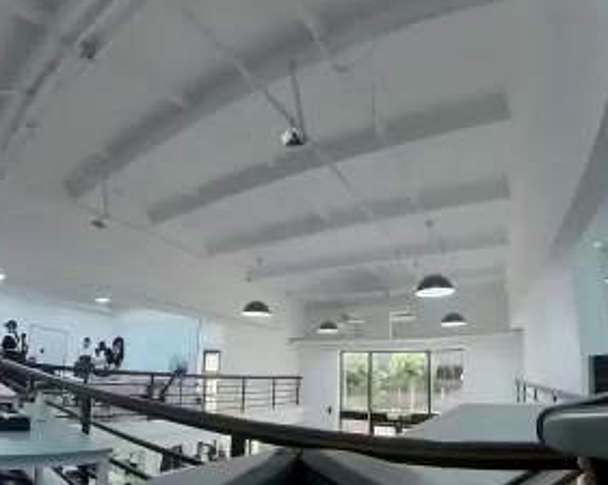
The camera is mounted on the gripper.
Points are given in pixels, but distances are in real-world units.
A straight line from point (241, 16) to point (284, 217) would be 3.59 metres long.
Point (241, 16) is at a depth of 2.33 metres.
Going straight from point (533, 418) to point (219, 364) covers 5.36 metres.
Of point (217, 189) and point (425, 377), the one nearer the lens is point (217, 189).
The z-distance from the camera to point (533, 418) is 1.73 metres.
Measured in 3D, the distance from point (217, 189) to point (76, 354) is 4.04 metres.
The camera is separated from point (76, 354) by 5.03 metres.
